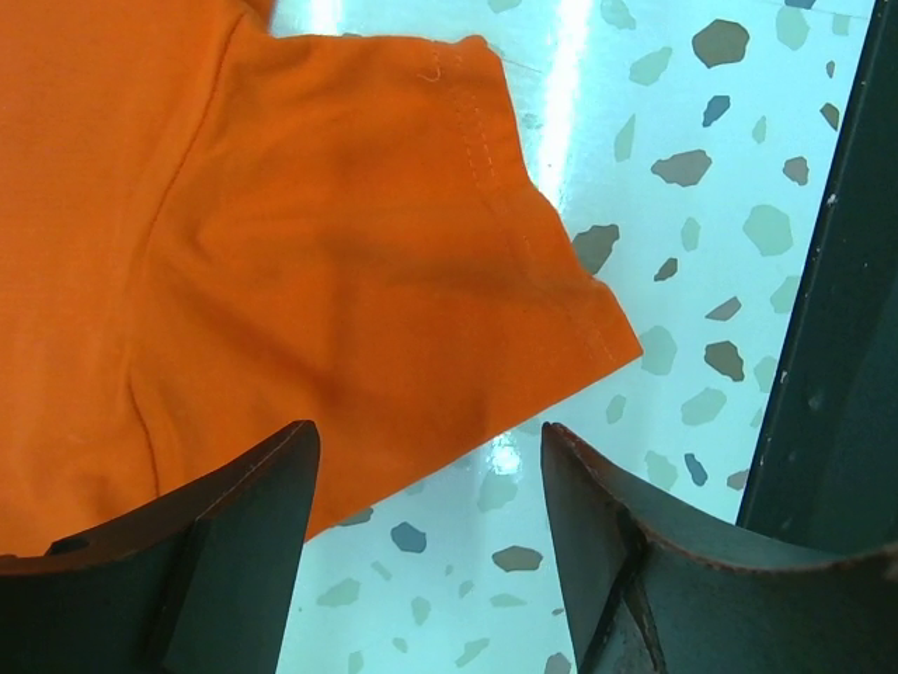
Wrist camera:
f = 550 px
How far ahead of the fingertips is the orange cloth located at (x=263, y=232), measured along the gripper's pointing direction?

about 0.070 m

The gripper must shift which way to line up with the orange cloth located at (x=263, y=232), left or right?

left

